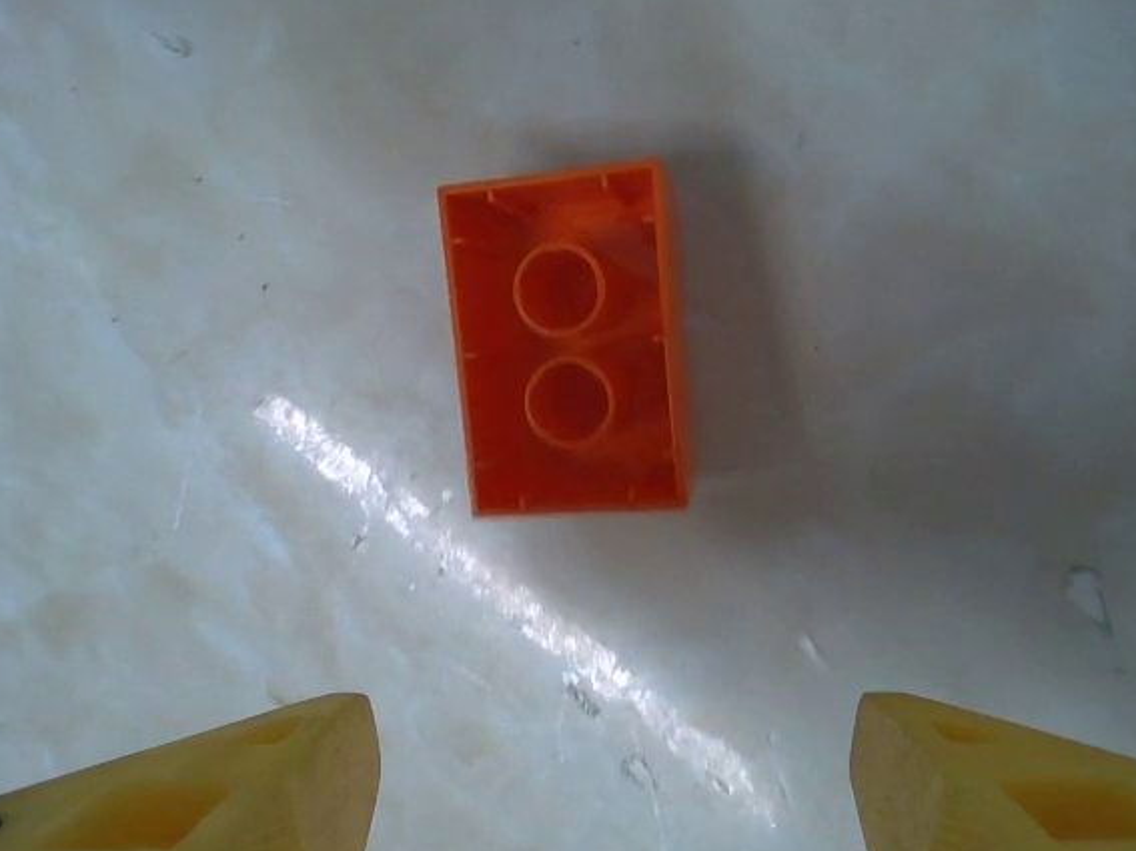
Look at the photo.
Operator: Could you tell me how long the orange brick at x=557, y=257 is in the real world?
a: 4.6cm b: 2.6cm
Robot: a
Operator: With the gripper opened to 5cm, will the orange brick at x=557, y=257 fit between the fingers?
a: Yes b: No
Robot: a
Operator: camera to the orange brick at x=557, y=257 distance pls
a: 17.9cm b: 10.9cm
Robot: b
